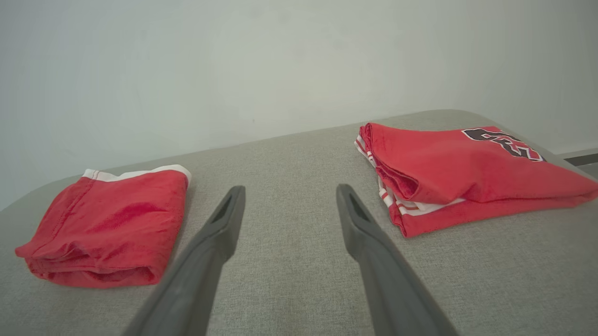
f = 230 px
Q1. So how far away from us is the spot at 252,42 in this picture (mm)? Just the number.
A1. 508

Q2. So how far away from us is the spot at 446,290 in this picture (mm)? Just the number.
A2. 177

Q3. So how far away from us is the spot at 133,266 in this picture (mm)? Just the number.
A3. 206

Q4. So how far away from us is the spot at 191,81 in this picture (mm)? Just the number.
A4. 554

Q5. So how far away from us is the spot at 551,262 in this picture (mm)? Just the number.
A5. 177

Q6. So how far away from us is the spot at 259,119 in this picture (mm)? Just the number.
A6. 608

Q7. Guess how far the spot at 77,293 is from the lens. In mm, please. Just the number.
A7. 231

